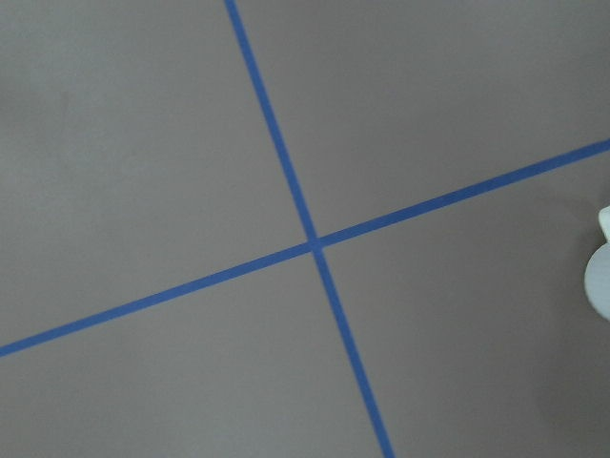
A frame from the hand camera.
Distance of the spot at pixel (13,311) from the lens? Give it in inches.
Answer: approximately 17.9 in
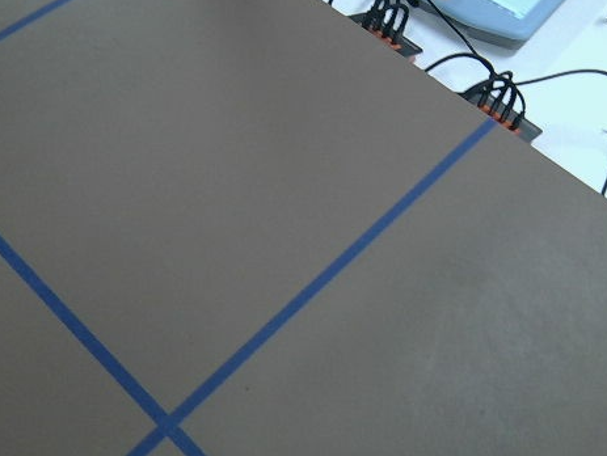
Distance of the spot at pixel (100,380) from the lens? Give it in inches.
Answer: approximately 17.1 in
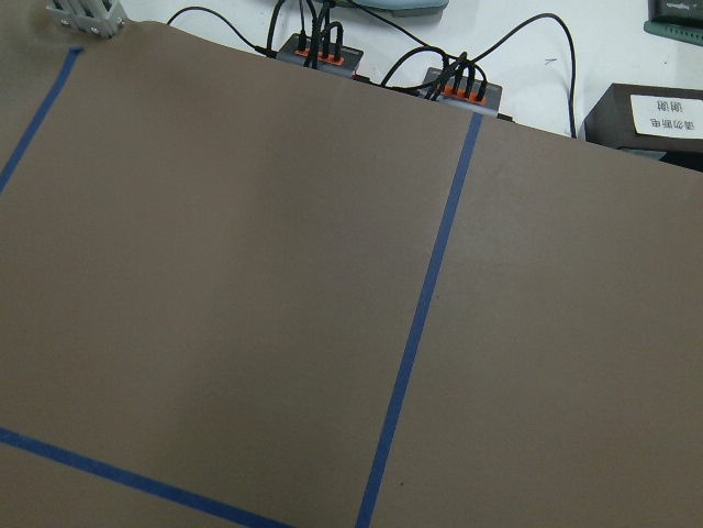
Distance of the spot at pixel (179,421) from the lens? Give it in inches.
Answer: approximately 15.7 in
